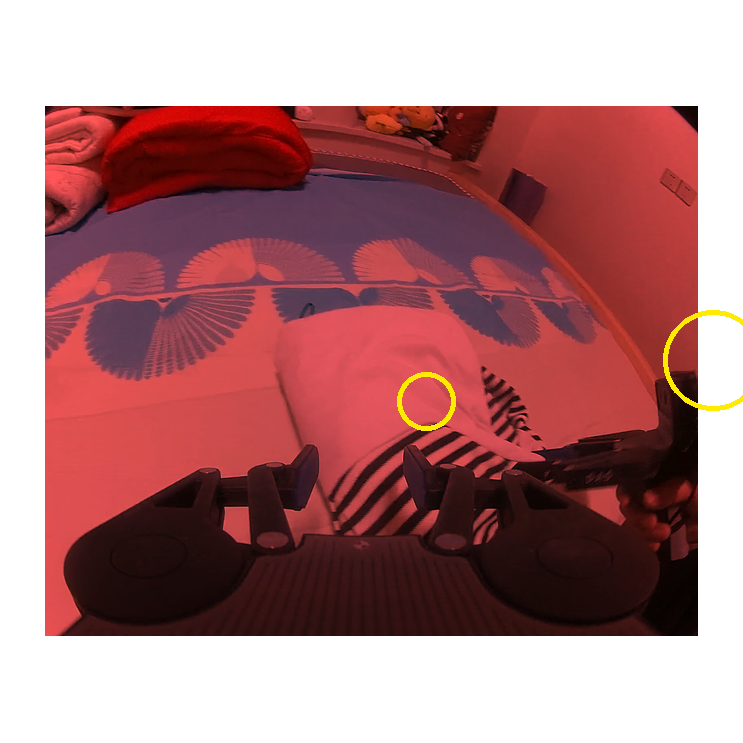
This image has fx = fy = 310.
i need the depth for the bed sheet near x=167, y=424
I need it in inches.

10.7

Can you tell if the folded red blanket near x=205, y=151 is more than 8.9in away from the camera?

Yes.

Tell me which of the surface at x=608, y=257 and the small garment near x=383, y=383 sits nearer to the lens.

small garment near x=383, y=383

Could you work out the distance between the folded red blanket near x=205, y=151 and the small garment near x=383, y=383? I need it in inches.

28.3

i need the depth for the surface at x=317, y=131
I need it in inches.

36.7

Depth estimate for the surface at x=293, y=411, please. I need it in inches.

11.5

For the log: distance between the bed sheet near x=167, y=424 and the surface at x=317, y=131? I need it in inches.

49.6

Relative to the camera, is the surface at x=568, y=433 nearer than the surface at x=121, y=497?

No.

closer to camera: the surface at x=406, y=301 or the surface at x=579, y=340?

surface at x=406, y=301

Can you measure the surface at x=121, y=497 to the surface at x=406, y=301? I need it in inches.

19.4

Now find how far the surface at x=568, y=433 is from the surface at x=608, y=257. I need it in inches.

42.6

